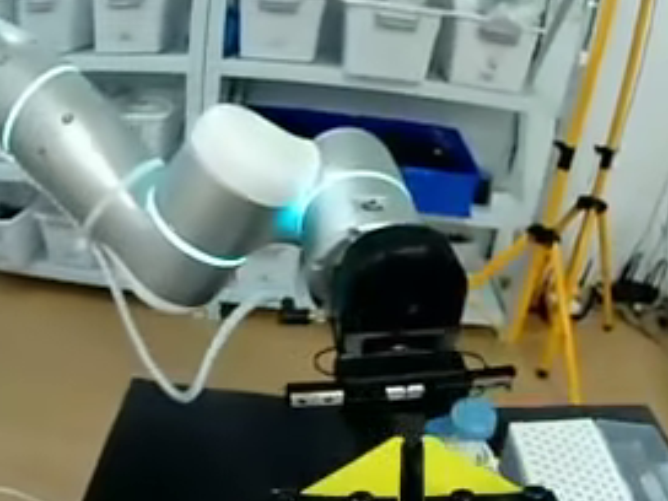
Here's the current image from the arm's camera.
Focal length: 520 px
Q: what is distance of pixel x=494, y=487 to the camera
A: roughly 8 cm
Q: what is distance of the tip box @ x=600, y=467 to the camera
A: roughly 44 cm
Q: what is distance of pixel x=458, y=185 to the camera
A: roughly 161 cm
